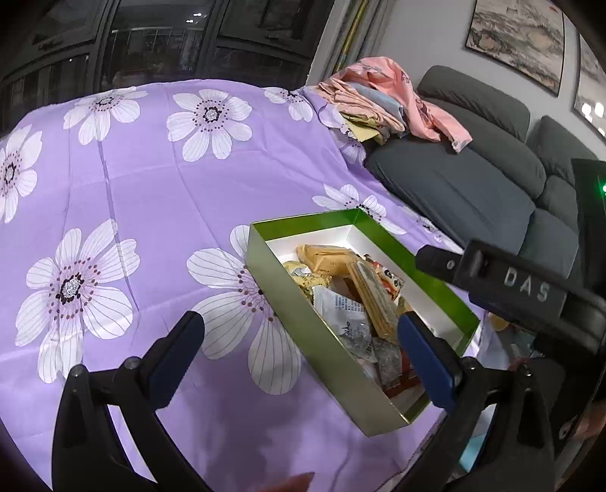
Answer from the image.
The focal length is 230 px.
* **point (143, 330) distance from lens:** 197 mm
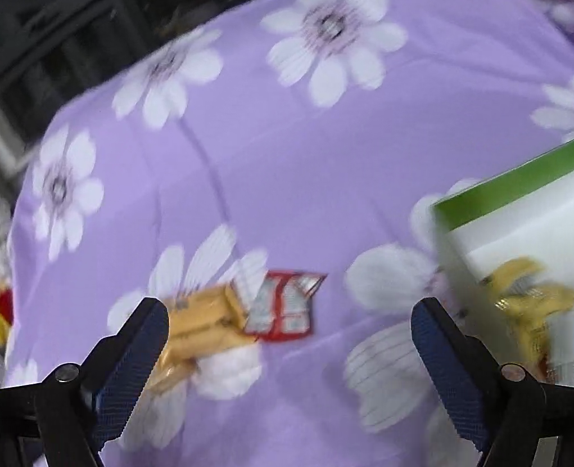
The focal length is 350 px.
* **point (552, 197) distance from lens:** 240 mm
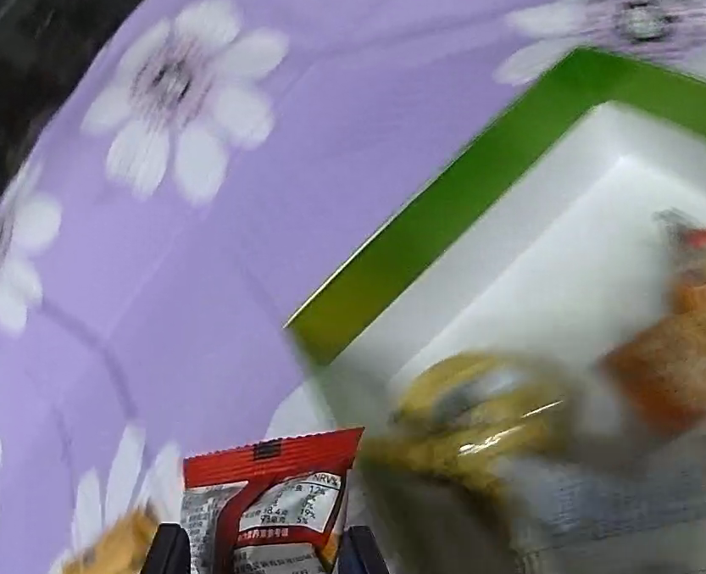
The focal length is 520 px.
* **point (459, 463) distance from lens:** 166 mm
